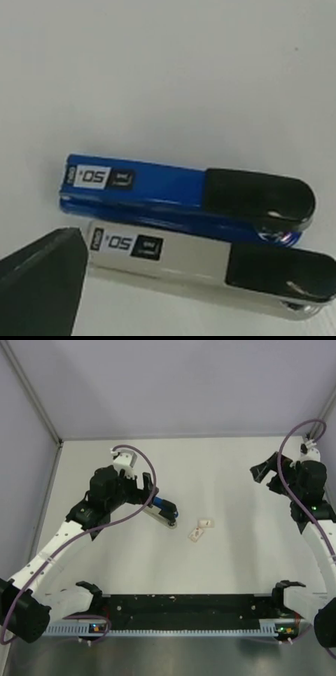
Input: What's nearer the camera in this picture, pixel (332, 118) or the stapler located at (146, 183)?
Output: the stapler located at (146, 183)
Input: Depth reading at pixel (157, 294) in meters? Roughly is fine.
Output: approximately 0.36 m
Input: Could you estimate how far pixel (89, 243) is from the camera in meters? Roughly is fine.
Output: approximately 0.33 m
